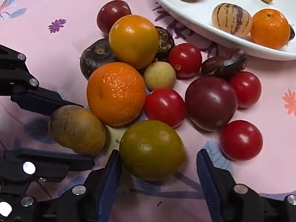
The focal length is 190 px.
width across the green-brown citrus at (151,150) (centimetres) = 3.8
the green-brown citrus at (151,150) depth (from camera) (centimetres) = 10.2
